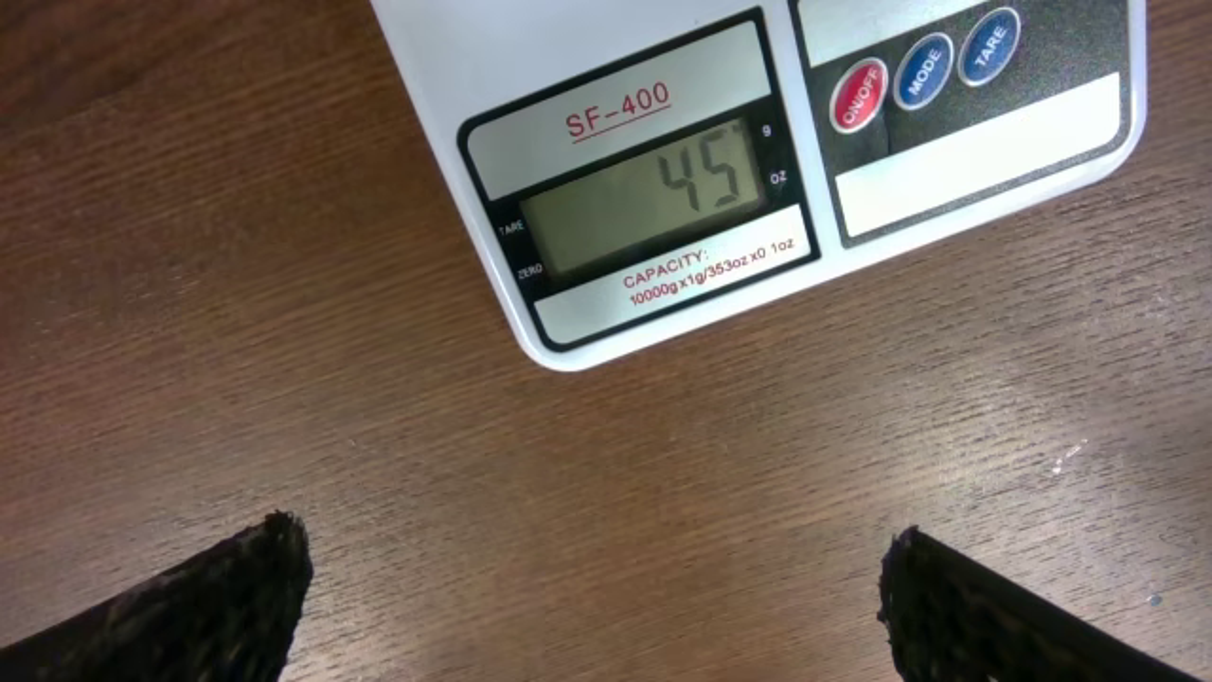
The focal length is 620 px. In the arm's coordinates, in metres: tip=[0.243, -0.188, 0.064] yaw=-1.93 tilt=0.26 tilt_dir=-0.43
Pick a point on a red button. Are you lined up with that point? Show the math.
Red button: at (860, 91)
Going straight down, the gripper lands at: (598, 411)
Offset right in the image ≈ 0.056 m
Offset up in the image ≈ 0.080 m
Image right, in the arm's axes = (cos(yaw), sin(yaw)) = (cos(-1.93), sin(-1.93)) = (-0.352, -0.936)
Image up, in the arm's axes = (-sin(yaw), cos(yaw)) = (0.936, -0.352)
Move = offset right * image right + offset up * image up = 0.056 * (-0.352, -0.936) + 0.080 * (0.936, -0.352) = (0.055, -0.081) m
Target = tip + move = (0.243, -0.188) + (0.055, -0.081) = (0.298, -0.269) m
Length of the move = sqrt(0.055^2 + (-0.081)^2) = 0.098 m
Lined up (within 0.02 m)? 0.098 >= 0.02, so no
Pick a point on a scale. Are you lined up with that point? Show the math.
Scale: at (705, 152)
Going straight down, the gripper lands at: (598, 411)
Offset right in the image ≈ 0.023 m
Offset up in the image ≈ 0.066 m
Image right, in the arm's axes = (cos(yaw), sin(yaw)) = (cos(-1.93), sin(-1.93)) = (-0.352, -0.936)
Image up, in the arm's axes = (-sin(yaw), cos(yaw)) = (0.936, -0.352)
Move = offset right * image right + offset up * image up = 0.023 * (-0.352, -0.936) + 0.066 * (0.936, -0.352) = (0.054, -0.045) m
Target = tip + move = (0.243, -0.188) + (0.054, -0.045) = (0.297, -0.233) m
Length of the move = sqrt(0.054^2 + (-0.045)^2) = 0.070 m
Lined up (within 0.02 m)? 0.070 >= 0.02, so no
